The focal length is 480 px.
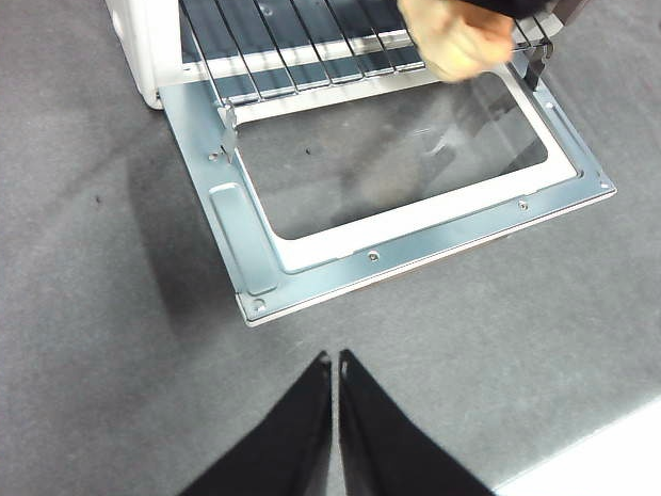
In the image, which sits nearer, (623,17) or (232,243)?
(232,243)

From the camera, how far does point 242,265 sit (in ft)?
0.888

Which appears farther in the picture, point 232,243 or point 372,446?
point 232,243

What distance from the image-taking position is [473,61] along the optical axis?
0.271 m

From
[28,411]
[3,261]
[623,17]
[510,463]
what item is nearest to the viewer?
[28,411]

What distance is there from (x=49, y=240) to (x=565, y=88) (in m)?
0.453

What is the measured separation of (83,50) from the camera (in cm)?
35.4

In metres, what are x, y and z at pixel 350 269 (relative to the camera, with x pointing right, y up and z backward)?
(0.012, -0.013, -0.286)

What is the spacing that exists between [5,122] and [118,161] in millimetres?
75

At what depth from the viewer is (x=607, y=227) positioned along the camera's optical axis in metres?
0.404

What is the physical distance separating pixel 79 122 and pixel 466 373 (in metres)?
0.310

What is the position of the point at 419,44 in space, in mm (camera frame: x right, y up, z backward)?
(52, 120, -286)

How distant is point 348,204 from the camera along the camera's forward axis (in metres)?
0.353

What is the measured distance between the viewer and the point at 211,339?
0.292m

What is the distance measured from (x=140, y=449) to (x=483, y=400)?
0.210 meters

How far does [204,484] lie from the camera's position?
0.225 feet

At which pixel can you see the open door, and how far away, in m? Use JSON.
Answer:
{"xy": [414, 221], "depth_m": 0.313}

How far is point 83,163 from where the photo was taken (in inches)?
12.56
